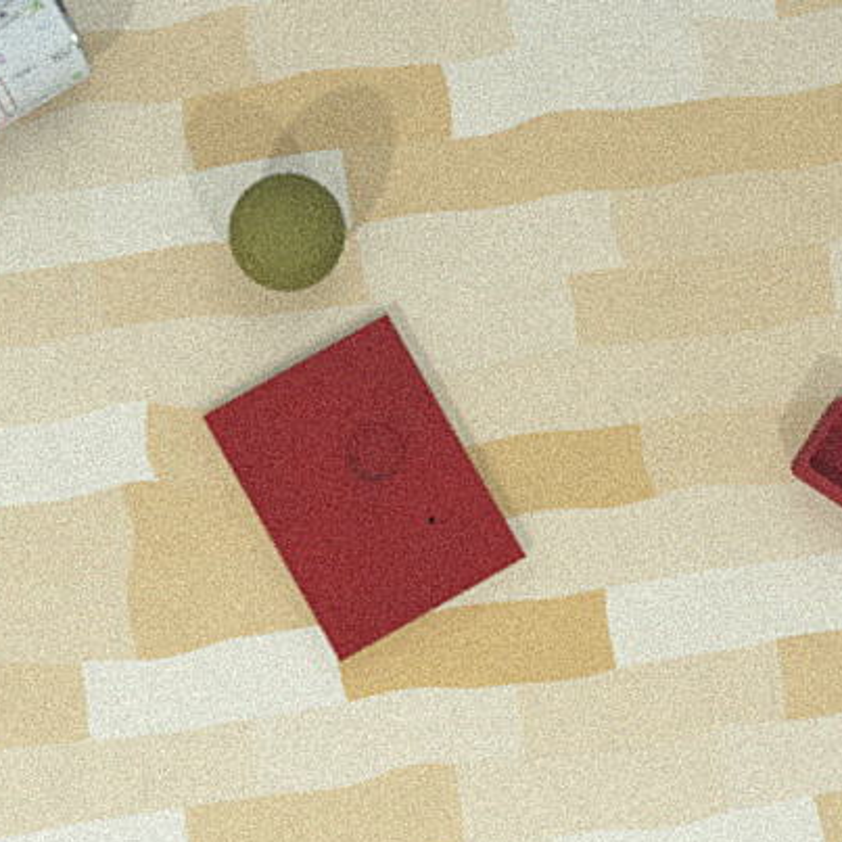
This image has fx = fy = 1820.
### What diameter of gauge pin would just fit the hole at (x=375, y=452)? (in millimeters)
34 millimetres

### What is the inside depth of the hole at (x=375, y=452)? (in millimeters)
4 millimetres

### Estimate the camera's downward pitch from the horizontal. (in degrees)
81°

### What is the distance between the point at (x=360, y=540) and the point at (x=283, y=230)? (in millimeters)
182 millimetres

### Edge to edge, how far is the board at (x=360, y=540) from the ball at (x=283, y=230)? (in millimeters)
36 millimetres

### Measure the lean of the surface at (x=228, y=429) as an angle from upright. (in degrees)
89°

